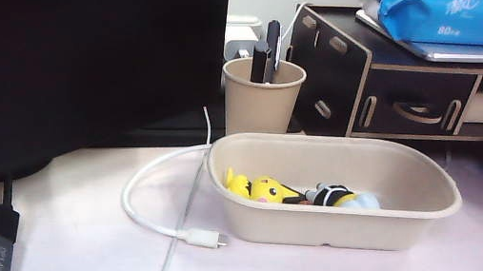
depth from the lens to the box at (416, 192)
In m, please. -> It's about 0.35 m away.
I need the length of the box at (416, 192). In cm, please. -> Estimated 17 cm.
